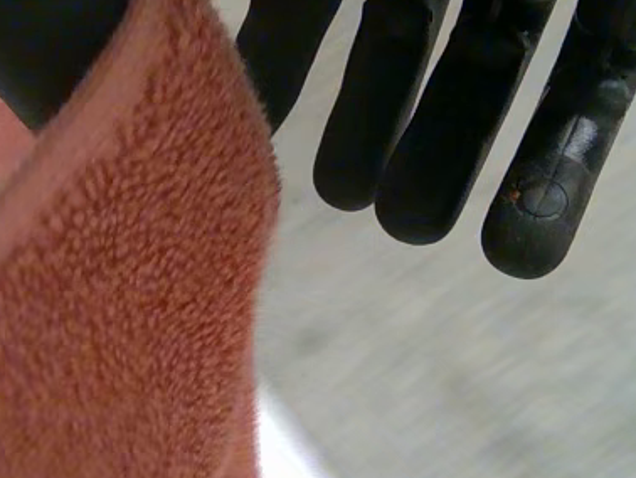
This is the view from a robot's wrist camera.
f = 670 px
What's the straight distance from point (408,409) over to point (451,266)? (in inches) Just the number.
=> 5.4
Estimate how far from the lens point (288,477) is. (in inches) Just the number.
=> 23.2
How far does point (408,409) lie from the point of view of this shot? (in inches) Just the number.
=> 23.7
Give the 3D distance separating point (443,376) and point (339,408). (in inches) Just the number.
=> 4.1
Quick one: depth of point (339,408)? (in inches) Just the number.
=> 24.4
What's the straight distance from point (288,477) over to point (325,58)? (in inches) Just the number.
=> 15.3
